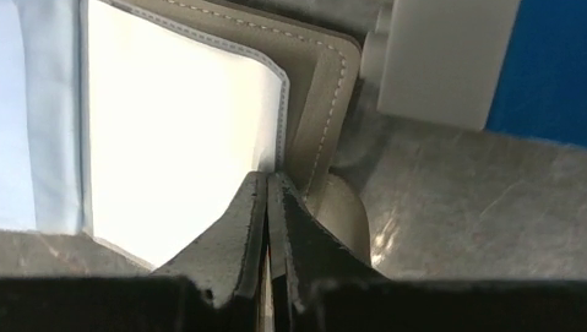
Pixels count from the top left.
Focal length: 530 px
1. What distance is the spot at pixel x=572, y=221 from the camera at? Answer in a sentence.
The camera is separated from the spot at pixel x=572, y=221 by 13.7 centimeters.
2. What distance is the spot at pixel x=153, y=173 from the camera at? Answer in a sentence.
The camera is separated from the spot at pixel x=153, y=173 by 16.4 centimeters.
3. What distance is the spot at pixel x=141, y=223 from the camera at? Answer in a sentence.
The camera is separated from the spot at pixel x=141, y=223 by 17.5 centimeters.
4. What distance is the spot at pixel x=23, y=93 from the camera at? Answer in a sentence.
The camera is separated from the spot at pixel x=23, y=93 by 15.2 centimeters.
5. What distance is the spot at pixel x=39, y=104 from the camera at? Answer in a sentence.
The camera is separated from the spot at pixel x=39, y=104 by 15.4 centimeters.
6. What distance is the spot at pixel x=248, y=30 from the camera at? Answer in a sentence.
The camera is separated from the spot at pixel x=248, y=30 by 13.0 centimeters.
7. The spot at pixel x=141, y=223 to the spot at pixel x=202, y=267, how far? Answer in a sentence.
As the crow flies, the spot at pixel x=141, y=223 to the spot at pixel x=202, y=267 is 10.0 centimeters.
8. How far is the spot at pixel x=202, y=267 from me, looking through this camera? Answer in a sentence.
The distance between the lens and the spot at pixel x=202, y=267 is 8.2 centimeters.
